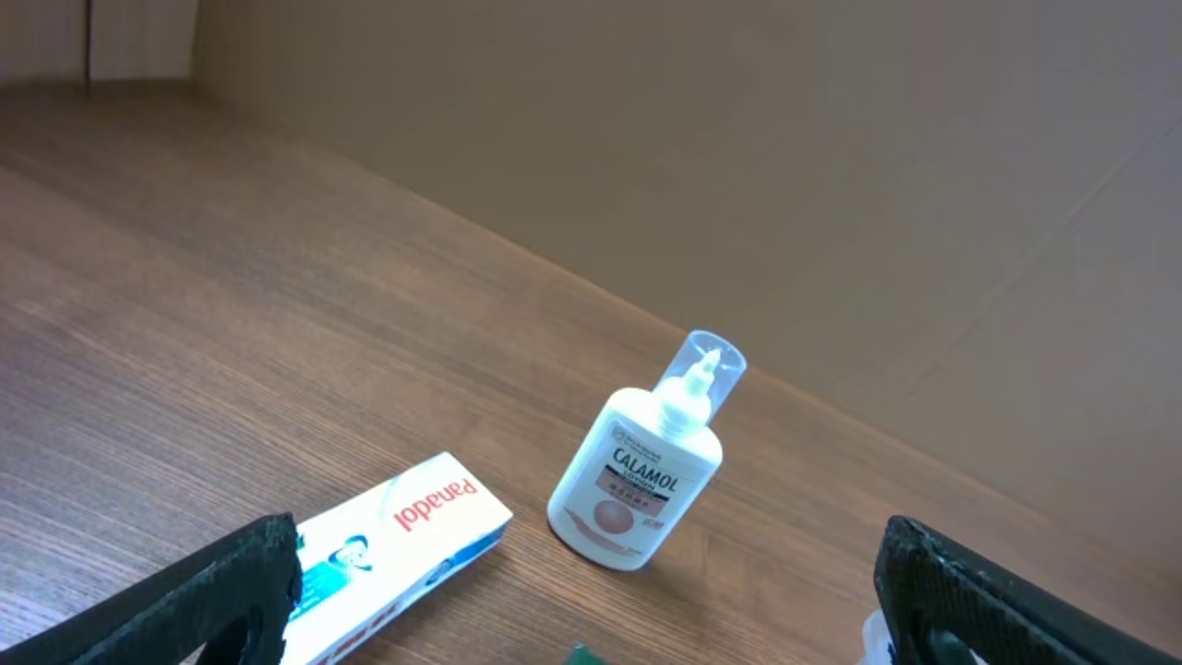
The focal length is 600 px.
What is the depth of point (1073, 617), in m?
0.063
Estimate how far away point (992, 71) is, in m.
0.479
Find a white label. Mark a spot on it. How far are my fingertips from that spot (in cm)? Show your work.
Where the fingertips would meet: at (587, 546), depth ≈ 9.5 cm
White label: at (634, 486), depth ≈ 29.3 cm
Ahead = object depth − fingertip depth = 29.3 − 9.5 = 19.8 cm
Right of the fingertips ≈ 2.1 cm
Down from the fingertips ≈ 4.1 cm
Total distance = √(ahead² + right² + down²) = √(19.8² + 2.1² + 4.1²) = 20.3 cm
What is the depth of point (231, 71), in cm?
61.9
